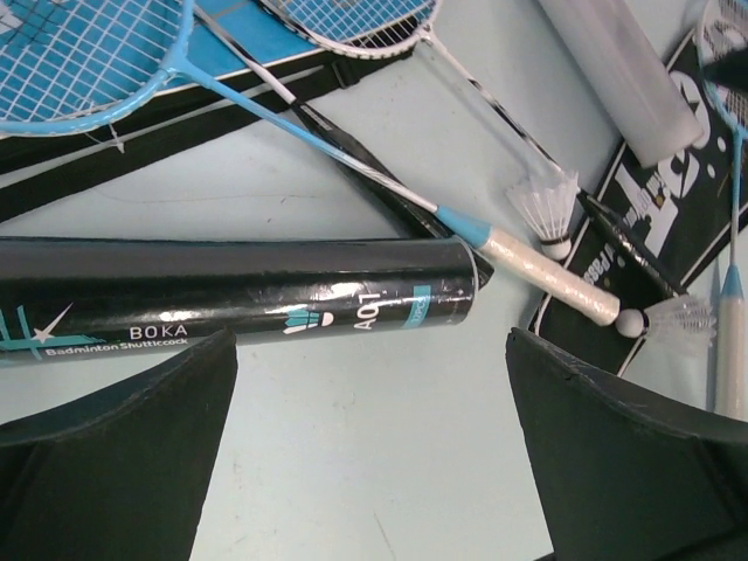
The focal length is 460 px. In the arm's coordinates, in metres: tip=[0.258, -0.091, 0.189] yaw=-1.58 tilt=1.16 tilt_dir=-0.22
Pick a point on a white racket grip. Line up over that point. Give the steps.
White racket grip: at (598, 304)
Spot straight below the gripper: (262, 366)
Gap right in the image ~ 0.294 m
Gap up in the image ~ 0.059 m
Image right, in the arm's axes = (cos(yaw), sin(yaw)) = (cos(-1.58), sin(-1.58)) = (-0.009, -1.000)
Image up, in the arm's axes = (-sin(yaw), cos(yaw)) = (1.000, -0.009)
Move = gap right * image right + gap up * image up = 0.294 * (-0.009, -1.000) + 0.059 * (1.000, -0.009) = (0.056, -0.295) m
Goal = tip + move = (0.258, -0.091) + (0.056, -0.295) = (0.314, -0.386) m
Distance to move = sqrt(0.056**2 + (-0.295)**2) = 0.300 m
Lined up before the move (within 0.02 m)? 0.300 >= 0.02, so no
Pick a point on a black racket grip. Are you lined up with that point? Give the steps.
Black racket grip: at (418, 221)
Spot straight below the gripper: (262, 366)
Gap right in the image ~ 0.112 m
Gap up in the image ~ 0.114 m
Image right, in the arm's axes = (cos(yaw), sin(yaw)) = (cos(-1.58), sin(-1.58)) = (-0.009, -1.000)
Image up, in the arm's axes = (-sin(yaw), cos(yaw)) = (1.000, -0.009)
Move = gap right * image right + gap up * image up = 0.112 * (-0.009, -1.000) + 0.114 * (1.000, -0.009) = (0.113, -0.113) m
Goal = tip + move = (0.258, -0.091) + (0.113, -0.113) = (0.371, -0.204) m
Distance to move = sqrt(0.113**2 + (-0.113)**2) = 0.160 m
Lined up (within 0.02 m)? 0.160 >= 0.02, so no
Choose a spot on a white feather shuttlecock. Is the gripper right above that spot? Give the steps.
White feather shuttlecock: at (679, 321)
Spot straight below the gripper: (262, 366)
Gap right in the image ~ 0.379 m
Gap up in the image ~ 0.044 m
Image right, in the arm's axes = (cos(yaw), sin(yaw)) = (cos(-1.58), sin(-1.58)) = (-0.009, -1.000)
Image up, in the arm's axes = (-sin(yaw), cos(yaw)) = (1.000, -0.009)
Move = gap right * image right + gap up * image up = 0.379 * (-0.009, -1.000) + 0.044 * (1.000, -0.009) = (0.041, -0.379) m
Goal = tip + move = (0.258, -0.091) + (0.041, -0.379) = (0.299, -0.470) m
Distance to move = sqrt(0.041**2 + (-0.379)**2) = 0.381 m
Lined up (within 0.02 m)? 0.381 >= 0.02, so no
